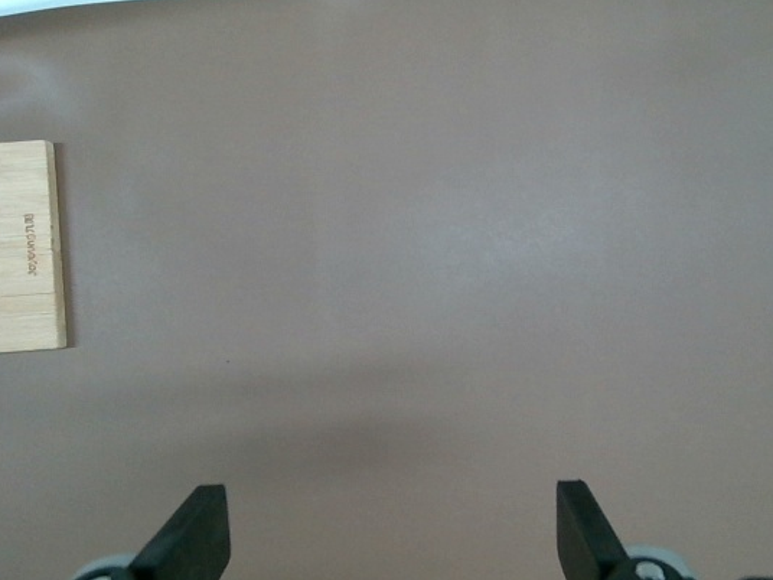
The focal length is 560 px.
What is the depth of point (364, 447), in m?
0.639
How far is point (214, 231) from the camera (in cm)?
64.1
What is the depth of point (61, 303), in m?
0.630
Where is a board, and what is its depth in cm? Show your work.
Position in the image: (16, 310)
Endpoints: (5, 143), (17, 349)
Span in pixels = √((17 − 5)² + (349 − 143)²) = 206 px
Physical span ≈ 23.4 cm
Depth = focal length × physical span ÷ span in pixels = 560 × 23.4 ÷ 206 = 63.6 cm
